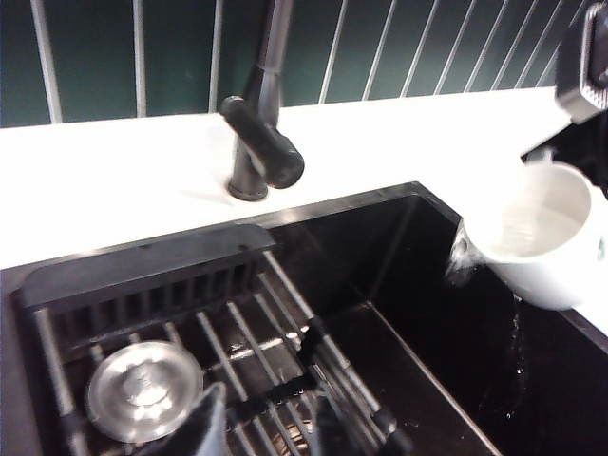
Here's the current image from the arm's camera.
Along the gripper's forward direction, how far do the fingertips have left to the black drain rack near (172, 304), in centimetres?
About 25.2 cm.
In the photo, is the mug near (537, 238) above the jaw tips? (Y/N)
Y.
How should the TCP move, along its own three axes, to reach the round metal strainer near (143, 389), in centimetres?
It's 12.5 cm to the left, 19.7 cm down and 17.2 cm forward in the gripper's frame.
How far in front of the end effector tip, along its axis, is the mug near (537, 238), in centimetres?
Approx. 22.1 cm.
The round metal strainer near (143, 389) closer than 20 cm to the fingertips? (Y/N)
N
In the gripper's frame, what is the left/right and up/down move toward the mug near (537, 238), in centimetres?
To line the gripper up with the mug near (537, 238) in its own frame, it should move 17.8 cm to the right and 8.7 cm down.
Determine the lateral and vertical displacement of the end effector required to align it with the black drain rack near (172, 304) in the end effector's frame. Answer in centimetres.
Aligning the claw with the black drain rack near (172, 304) in the tool frame takes 12.3 cm to the left and 17.7 cm down.
